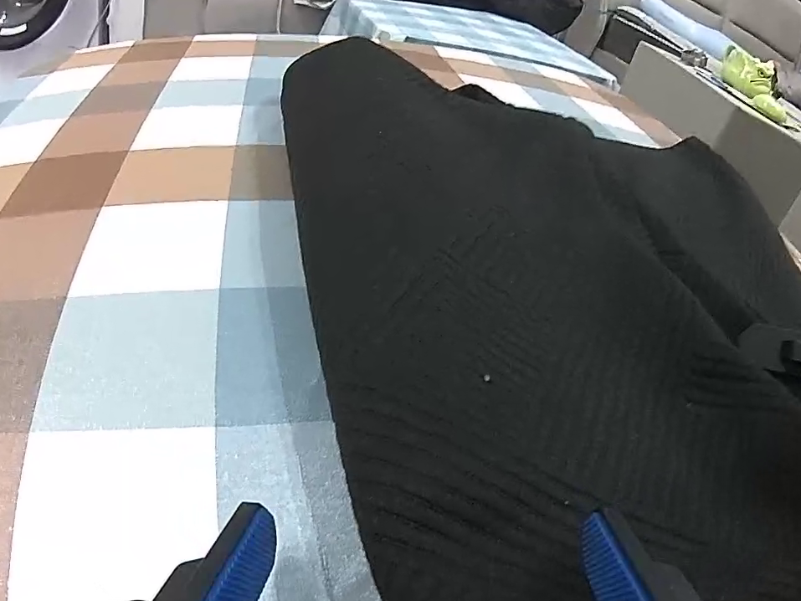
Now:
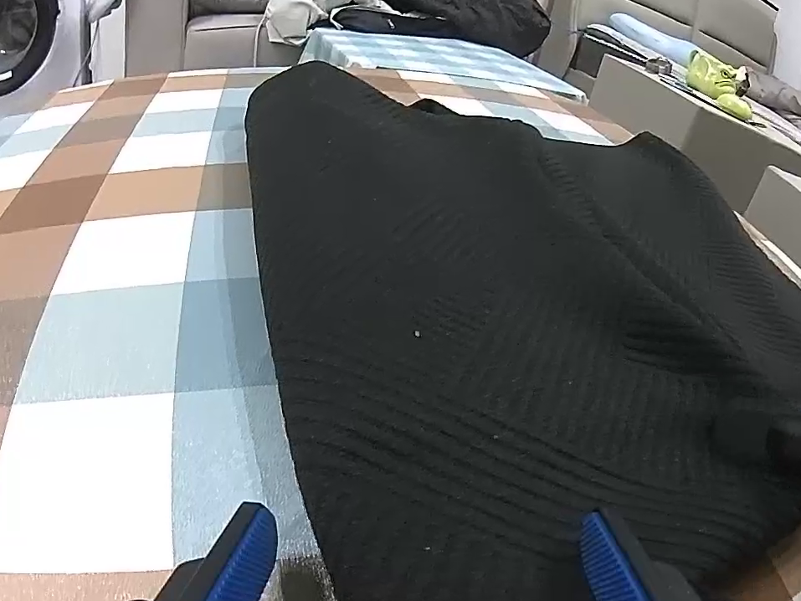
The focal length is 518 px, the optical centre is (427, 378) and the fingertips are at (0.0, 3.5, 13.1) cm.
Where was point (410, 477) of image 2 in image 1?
[484, 551]
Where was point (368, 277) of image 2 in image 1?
[428, 302]
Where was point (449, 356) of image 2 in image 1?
[516, 407]
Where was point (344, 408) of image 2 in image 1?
[414, 471]
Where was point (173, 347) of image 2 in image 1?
[210, 372]
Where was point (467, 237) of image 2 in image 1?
[529, 256]
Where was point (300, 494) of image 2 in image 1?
[366, 560]
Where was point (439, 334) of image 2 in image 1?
[505, 378]
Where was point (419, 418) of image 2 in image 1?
[493, 483]
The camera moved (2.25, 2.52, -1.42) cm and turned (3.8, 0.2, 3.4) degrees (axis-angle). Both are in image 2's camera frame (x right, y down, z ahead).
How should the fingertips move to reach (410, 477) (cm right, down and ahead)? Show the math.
In image 1: (484, 551)
Lens distortion: small
With the camera's turn undone = (484, 551) rotated by (-3.8, -0.2, -3.4) degrees = (495, 586)
Disparity in y = 586 - 477 = 109 px
Pixels from centre = 586 - 378 = 208 px
Depth = (focal length * move down - pixels from centre * move ahead) / disparity = (518 * 2.52 - 208 * (-1.42)) / 109 = (1305.36 - (-295.36)) / 109 = 1600.72 / 109 = 14.7 cm
Right of the camera = (x - centre x) * depth / focal length = (410 - 427) * 14.7 / 518 = -0.5 cm
Down from the camera = (y - centre y) * depth / focal length = (477 - 378) * 14.7 / 518 = 2.8 cm
Offset = (right, down, depth) - fingertips = (-0.5, 2.8, 14.7) - (0.0, 3.5, 13.1) = (-0.5, -0.7, 1.6) cm
Between the fingers? no
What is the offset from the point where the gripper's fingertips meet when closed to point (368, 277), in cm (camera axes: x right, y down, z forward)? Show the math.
In image 1: (428, 302)
Lens distortion: small
With the camera's turn undone = (428, 302) rotated by (-3.8, -0.2, -3.4) degrees = (423, 337)
Disparity in y = 337 - 277 = 60 px
Pixels from centre = 337 - 378 = -41 px
Depth = (focal length * move down - pixels from centre * move ahead) / disparity = (518 * 2.52 - (-41) * (-1.42)) / 60 = (1305.36 - 58.22) / 60 = 1247.14 / 60 = 20.8 cm
Right of the camera = (x - centre x) * depth / focal length = (368 - 427) * 20.8 / 518 = -2.4 cm
Down from the camera = (y - centre y) * depth / focal length = (277 - 378) * 20.8 / 518 = -4.1 cm
Offset = (right, down, depth) - fingertips = (-2.4, -4.1, 20.8) - (0.0, 3.5, 13.1) = (-2.4, -7.6, 7.7) cm
Between the fingers? no
